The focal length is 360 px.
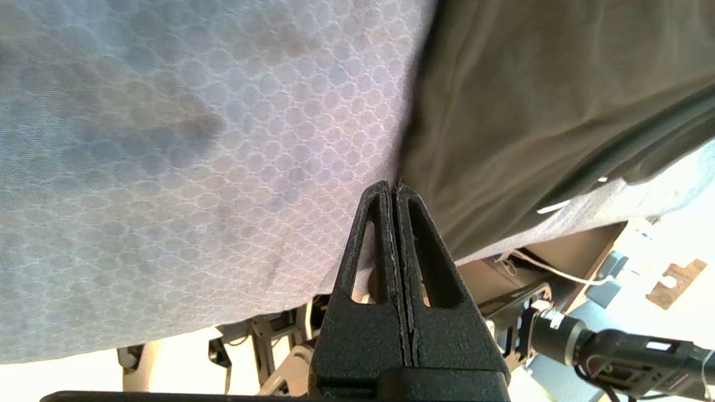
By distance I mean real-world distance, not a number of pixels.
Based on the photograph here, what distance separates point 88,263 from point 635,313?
1.466 m

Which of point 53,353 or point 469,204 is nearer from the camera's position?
point 53,353

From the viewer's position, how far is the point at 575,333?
21.45 inches

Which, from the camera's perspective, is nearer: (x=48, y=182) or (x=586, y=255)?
(x=48, y=182)

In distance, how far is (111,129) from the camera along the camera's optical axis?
0.103 m

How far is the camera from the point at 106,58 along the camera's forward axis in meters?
0.094

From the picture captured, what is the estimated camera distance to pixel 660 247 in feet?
3.491

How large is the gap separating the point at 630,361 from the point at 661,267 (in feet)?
2.689

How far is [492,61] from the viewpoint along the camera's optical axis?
6.58 inches

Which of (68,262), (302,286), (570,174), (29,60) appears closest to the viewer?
(29,60)

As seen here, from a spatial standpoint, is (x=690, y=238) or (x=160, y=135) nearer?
(x=160, y=135)

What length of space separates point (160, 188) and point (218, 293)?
6.7 cm

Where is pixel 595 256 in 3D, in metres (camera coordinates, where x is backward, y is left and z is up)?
(-1.047, -0.690, -0.147)

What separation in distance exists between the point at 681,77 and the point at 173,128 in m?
0.318

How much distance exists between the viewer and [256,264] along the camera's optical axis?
0.540ft

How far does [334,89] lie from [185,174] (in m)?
0.061

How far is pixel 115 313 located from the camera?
148mm

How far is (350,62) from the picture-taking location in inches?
5.26

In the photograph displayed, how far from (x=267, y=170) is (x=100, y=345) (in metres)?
0.117

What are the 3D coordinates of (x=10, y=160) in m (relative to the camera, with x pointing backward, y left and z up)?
(-0.098, 0.095, 0.012)

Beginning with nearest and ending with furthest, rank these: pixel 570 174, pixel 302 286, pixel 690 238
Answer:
pixel 302 286, pixel 570 174, pixel 690 238

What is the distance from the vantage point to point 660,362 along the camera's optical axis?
1.525ft

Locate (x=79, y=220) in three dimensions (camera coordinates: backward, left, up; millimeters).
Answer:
(-115, 89, -5)
